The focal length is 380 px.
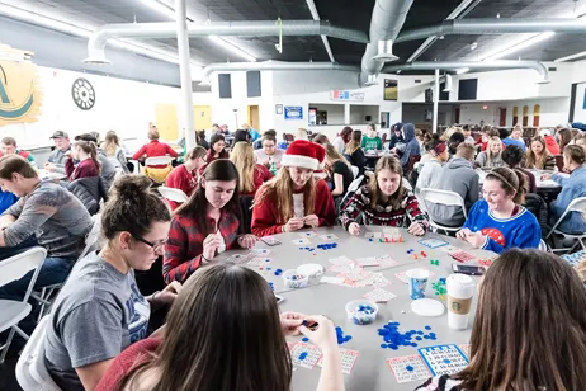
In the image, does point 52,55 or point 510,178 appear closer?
point 510,178

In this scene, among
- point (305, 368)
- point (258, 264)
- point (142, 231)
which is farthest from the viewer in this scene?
point (258, 264)

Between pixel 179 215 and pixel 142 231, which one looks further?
pixel 179 215

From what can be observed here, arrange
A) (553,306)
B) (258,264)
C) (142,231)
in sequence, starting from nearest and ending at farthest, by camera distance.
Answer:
1. (553,306)
2. (142,231)
3. (258,264)

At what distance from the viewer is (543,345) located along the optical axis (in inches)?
29.7

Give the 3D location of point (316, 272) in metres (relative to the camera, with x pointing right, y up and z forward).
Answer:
(0.13, -0.38, 1.88)

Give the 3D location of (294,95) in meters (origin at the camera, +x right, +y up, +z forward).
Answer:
(0.17, 3.84, 14.55)

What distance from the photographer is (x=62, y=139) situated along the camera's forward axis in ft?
24.2

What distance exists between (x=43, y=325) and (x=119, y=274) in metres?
0.30

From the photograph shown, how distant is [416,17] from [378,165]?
24.0 ft

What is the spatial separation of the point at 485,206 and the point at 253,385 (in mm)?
2306

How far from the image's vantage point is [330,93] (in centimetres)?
1492

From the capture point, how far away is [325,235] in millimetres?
2629

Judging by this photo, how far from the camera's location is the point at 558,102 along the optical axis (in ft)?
48.8

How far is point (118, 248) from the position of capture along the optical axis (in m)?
1.51

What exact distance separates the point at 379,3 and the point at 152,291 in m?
5.57

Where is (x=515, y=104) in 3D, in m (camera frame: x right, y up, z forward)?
(10.72, 4.36, 16.62)

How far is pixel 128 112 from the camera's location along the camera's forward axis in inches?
503

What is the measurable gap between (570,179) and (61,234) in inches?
189

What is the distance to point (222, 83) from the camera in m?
15.1

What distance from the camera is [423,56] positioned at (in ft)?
45.0

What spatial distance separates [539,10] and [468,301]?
30.7 feet

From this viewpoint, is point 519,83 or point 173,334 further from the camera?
point 519,83
